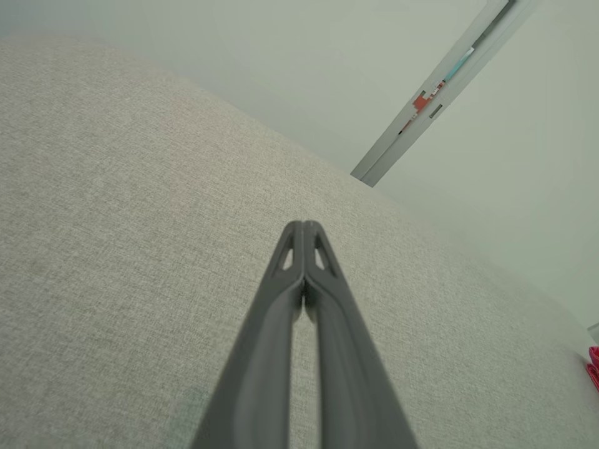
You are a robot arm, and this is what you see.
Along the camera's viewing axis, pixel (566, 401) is 34.4 cm out.
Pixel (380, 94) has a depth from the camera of 67.2 cm.
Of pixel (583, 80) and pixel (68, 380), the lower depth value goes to pixel (68, 380).
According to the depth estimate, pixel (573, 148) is 70.5 cm from the camera.
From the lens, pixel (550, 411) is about 31.3 cm away.
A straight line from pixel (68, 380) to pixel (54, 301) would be 4.0 cm long.
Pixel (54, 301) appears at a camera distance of 15.0 cm.
